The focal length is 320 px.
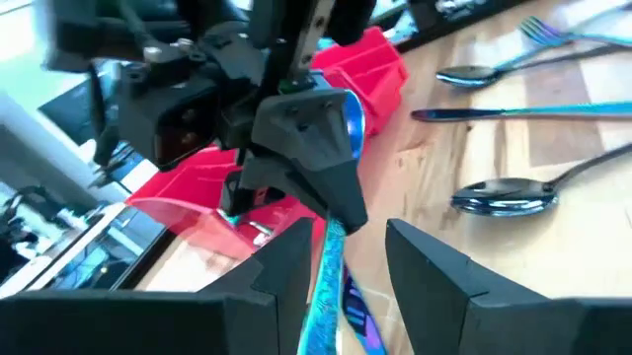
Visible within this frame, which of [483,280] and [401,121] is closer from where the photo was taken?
[483,280]

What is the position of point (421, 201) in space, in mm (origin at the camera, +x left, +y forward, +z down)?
(-89, 277, 18)

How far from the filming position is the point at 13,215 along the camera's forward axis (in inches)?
89.98

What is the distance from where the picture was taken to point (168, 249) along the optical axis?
51.5 cm

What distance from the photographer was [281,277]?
67 millimetres

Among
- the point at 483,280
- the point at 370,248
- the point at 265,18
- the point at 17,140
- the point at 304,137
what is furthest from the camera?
the point at 17,140

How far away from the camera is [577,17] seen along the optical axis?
357mm

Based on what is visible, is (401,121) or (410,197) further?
(401,121)

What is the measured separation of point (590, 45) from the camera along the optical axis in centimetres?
30.7

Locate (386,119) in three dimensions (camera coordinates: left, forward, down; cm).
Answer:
(-8.8, 41.6, -7.9)

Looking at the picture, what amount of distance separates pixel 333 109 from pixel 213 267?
285mm

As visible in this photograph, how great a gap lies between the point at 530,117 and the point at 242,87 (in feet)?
0.817

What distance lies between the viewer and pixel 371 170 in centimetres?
36.0

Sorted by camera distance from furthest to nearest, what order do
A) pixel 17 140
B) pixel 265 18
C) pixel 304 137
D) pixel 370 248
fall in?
pixel 17 140 → pixel 370 248 → pixel 304 137 → pixel 265 18

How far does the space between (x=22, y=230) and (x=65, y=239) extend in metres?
0.415

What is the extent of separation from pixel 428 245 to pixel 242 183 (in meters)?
0.149

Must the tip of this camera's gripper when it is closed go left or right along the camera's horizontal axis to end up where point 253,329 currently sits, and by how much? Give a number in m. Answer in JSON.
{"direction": "left", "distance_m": 0.020}

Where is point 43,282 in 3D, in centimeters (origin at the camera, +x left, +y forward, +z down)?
(159.2, 183.1, 59.0)

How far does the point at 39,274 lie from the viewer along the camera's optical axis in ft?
6.204

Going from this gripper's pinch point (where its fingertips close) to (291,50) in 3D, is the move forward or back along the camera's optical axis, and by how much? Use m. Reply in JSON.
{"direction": "forward", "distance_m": 0.056}

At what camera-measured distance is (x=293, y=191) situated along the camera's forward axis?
0.628ft

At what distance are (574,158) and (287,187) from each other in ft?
0.667

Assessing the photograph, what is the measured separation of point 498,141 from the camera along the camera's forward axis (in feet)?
0.918

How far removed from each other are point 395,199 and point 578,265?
147 millimetres

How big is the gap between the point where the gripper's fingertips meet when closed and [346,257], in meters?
0.175

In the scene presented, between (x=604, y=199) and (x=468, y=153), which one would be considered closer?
(x=604, y=199)

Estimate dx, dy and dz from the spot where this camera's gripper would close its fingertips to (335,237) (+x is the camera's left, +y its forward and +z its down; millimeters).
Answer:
(2, 54, 10)
